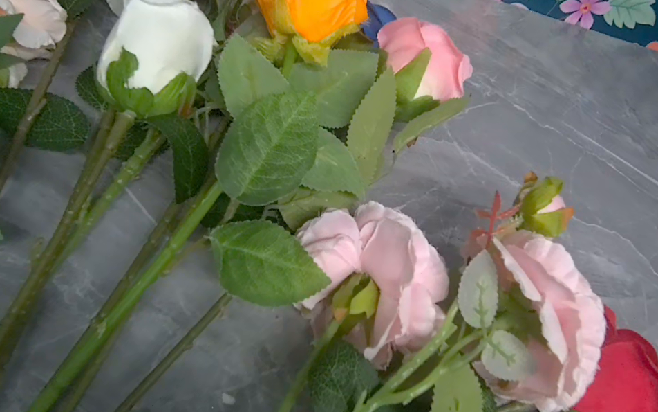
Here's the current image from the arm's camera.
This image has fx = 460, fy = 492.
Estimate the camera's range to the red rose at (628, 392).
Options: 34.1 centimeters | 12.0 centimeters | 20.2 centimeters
20.2 centimeters
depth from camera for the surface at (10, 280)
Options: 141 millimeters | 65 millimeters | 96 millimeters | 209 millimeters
209 millimeters
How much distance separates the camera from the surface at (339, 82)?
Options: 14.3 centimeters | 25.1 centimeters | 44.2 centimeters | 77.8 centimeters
25.1 centimeters
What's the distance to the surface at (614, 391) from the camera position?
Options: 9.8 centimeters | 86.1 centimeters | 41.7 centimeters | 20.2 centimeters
20.2 centimeters
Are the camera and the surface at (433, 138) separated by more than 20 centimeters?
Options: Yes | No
Yes
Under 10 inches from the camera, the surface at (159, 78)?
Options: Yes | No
Yes
